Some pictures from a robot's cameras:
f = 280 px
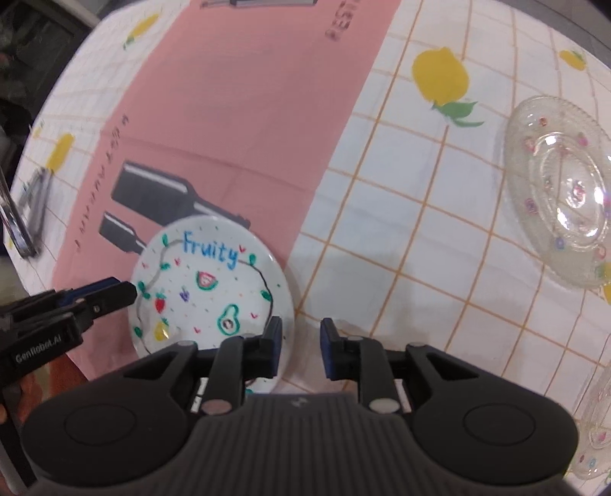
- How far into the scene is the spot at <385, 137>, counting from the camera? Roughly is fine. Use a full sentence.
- The spot at <385, 137> has a depth from the camera of 18 cm.
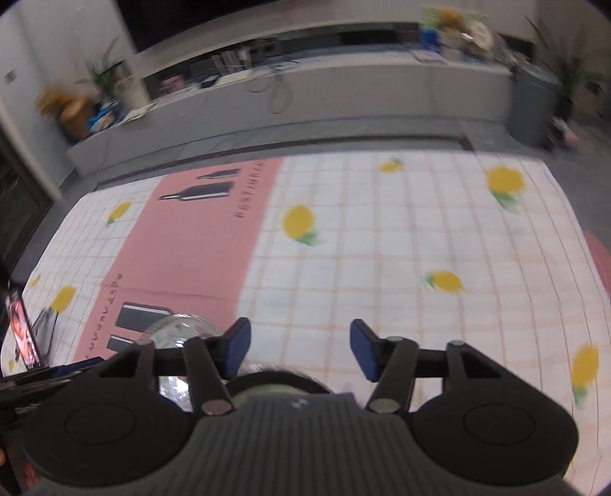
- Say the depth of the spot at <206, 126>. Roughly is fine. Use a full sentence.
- In camera coordinates, the spot at <206, 126> has a depth of 152 cm.
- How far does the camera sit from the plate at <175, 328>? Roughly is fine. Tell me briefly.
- The plate at <175, 328> is at a depth of 33 cm.
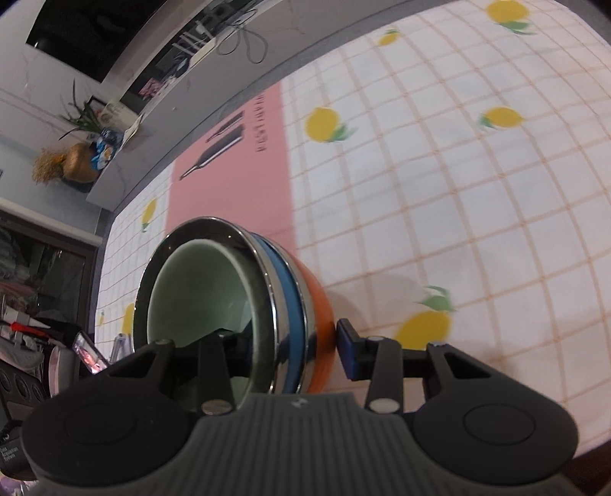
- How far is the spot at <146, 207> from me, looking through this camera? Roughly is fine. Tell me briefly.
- The camera depth at the spot at <146, 207> is 61 cm.
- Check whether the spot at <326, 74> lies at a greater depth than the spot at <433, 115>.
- yes
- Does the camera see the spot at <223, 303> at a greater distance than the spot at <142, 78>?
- no
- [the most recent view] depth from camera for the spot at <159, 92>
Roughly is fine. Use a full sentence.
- The spot at <159, 92> lies at roughly 146 cm from the camera.
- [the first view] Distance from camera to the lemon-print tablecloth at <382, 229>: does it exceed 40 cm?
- no
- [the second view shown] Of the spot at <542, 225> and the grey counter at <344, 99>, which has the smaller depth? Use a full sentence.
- Checking the spot at <542, 225> against the grey counter at <344, 99>, the one with less depth is the spot at <542, 225>.
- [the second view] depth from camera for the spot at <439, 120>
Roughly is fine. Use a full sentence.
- The camera sees the spot at <439, 120> at a depth of 127 cm.
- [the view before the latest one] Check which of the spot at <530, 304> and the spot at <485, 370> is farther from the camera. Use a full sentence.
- As for the spot at <530, 304> and the spot at <485, 370>, the farther away is the spot at <530, 304>.
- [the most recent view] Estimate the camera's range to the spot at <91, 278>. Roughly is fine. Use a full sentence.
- From the lens, the spot at <91, 278> is about 215 cm away.
